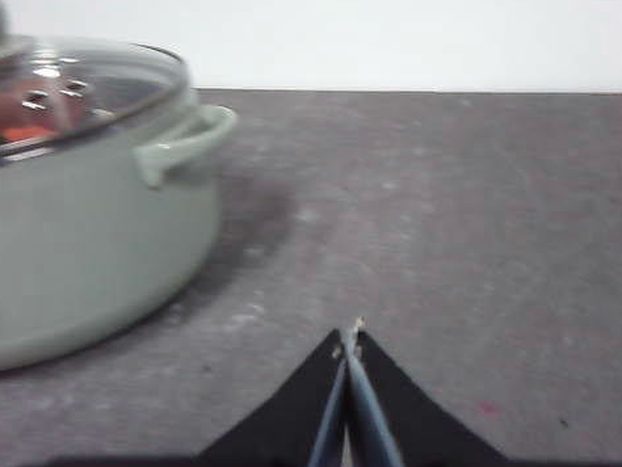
The real-world distance between point (34, 295) and the pot near (63, 247) is approximately 30 mm.
The 3D distance between point (0, 320) and point (328, 118) comes to 458 mm.
In this image, the depth of point (173, 45) is roughly 814 mm.
The pot near (63, 247) has a depth from the camera of 317 mm.
Point (288, 226) appears at a camera distance of 485 mm.
